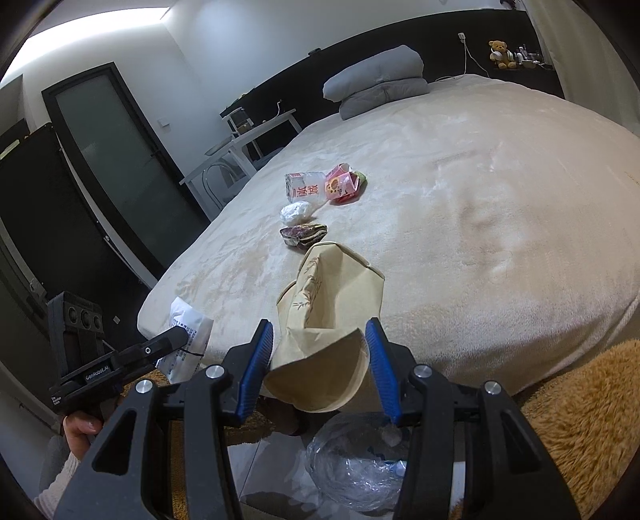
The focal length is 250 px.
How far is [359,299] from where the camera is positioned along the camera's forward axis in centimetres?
13.8

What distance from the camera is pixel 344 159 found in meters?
0.61

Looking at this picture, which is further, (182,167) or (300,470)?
(182,167)

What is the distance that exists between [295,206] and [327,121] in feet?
4.98

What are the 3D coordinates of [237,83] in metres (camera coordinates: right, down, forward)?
(-0.759, -1.737, 1.772)

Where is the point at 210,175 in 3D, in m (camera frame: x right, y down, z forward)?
(-0.820, -0.693, 1.677)

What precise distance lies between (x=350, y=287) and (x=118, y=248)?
1.53 meters

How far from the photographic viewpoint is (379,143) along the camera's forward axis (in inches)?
23.01

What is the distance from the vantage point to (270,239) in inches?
18.07

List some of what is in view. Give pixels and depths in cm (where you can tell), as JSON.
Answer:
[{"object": "white packet", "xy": [198, 328], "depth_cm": 19.8}, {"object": "brown paper bag", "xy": [324, 320], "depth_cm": 12.3}, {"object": "clear plastic bag", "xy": [356, 460]}, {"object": "dark wrapper", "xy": [303, 235], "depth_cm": 35.5}]

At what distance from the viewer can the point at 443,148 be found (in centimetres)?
40.2

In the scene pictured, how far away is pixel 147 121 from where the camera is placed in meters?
1.30

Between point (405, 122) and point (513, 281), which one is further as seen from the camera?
point (405, 122)

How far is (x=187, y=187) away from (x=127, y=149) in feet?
1.91

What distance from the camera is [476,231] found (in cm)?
23.3

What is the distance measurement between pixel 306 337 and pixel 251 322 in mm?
261

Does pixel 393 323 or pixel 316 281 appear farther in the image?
pixel 393 323

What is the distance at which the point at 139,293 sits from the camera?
1.11m
